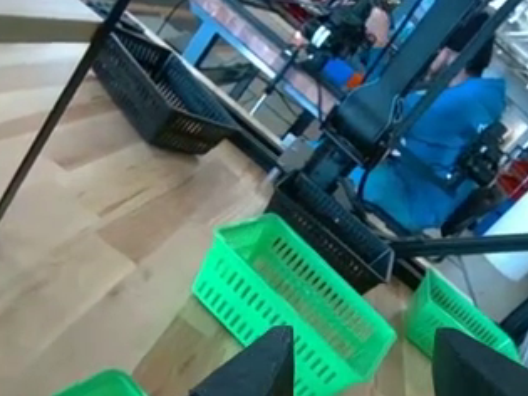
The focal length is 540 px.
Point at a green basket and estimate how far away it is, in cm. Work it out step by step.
Location: (250, 279)
Edges: (216, 231), (361, 381)
Apparent size = √((361 − 216)² + (381 − 231)²) = 209 px
True size ≈ 15.1 cm
Depth = focal length × true size / apparent size = 540 × 15.1 / 209 = 39.0 cm
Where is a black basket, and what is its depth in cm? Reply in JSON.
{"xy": [176, 114], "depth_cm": 55.9}
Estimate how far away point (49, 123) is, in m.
0.287
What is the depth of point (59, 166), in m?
0.426
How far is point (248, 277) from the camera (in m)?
0.389
